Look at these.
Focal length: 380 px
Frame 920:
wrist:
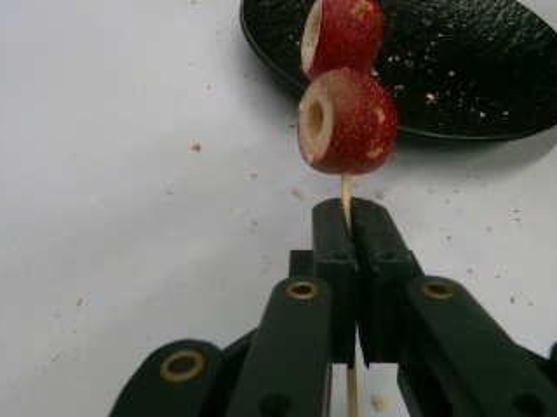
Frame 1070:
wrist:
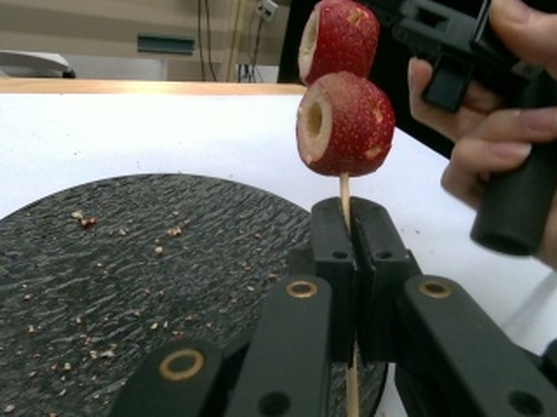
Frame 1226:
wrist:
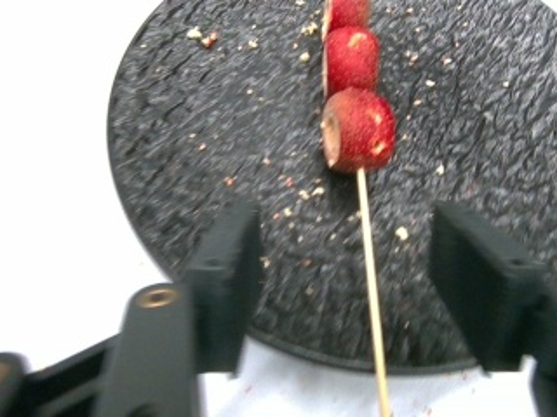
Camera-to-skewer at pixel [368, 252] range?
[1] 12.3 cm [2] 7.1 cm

[1] 12.3 cm

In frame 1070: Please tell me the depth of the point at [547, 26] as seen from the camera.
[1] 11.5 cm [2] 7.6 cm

[1] 11.5 cm

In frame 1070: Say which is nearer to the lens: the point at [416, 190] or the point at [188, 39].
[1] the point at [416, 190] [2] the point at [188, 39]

[1] the point at [416, 190]

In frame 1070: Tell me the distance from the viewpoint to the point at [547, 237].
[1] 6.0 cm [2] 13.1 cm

[2] 13.1 cm

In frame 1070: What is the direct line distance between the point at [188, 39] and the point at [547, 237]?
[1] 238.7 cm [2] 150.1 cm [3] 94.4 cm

[2] 150.1 cm

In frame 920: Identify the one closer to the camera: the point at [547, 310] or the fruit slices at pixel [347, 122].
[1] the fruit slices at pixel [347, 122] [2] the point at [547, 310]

[1] the fruit slices at pixel [347, 122]

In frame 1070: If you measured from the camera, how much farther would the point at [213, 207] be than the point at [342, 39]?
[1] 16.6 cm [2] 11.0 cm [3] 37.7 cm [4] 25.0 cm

[1] 16.6 cm

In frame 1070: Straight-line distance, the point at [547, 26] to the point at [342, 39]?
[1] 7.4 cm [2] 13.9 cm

[1] 7.4 cm

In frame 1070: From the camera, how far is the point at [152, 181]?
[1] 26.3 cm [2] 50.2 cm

[1] 26.3 cm

